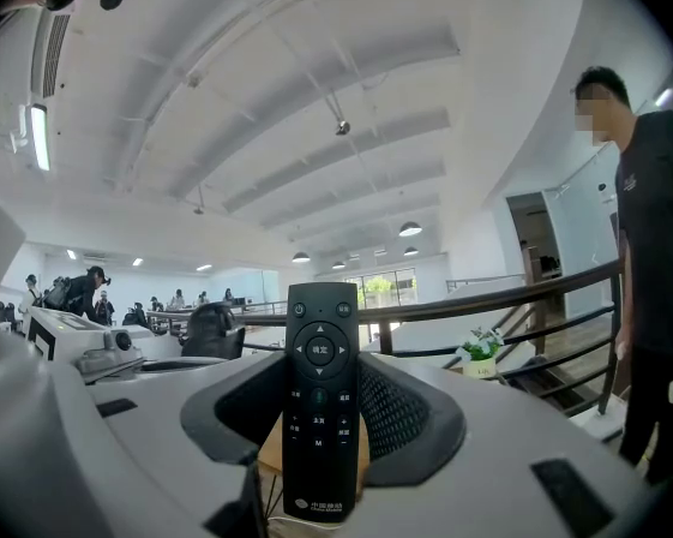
(1) What distance is there between the spot at (386, 376) and the spot at (242, 136), in m? Answer in JSON.
Solution: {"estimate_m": 3.52}
(2) Which is closer to where the photo was taken from, the spot at (308, 275) or the spot at (391, 201)? Answer in JSON.
Solution: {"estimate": "spot at (391, 201)"}
(3) How far back from the lens is the spot at (276, 129), in m? Answer in JSON.
Solution: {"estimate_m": 2.40}
(4) From where this photo was taken, how far away is the spot at (386, 376), in m? Answer in JSON.
Solution: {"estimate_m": 0.07}
(5) How far does the camera sit from the spot at (242, 136), in m? Answer in JSON.
Solution: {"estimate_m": 2.35}
(6) Calculate the distance from the spot at (391, 201) to the spot at (308, 275). (Unit: m) Answer in JSON.
Solution: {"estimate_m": 3.65}
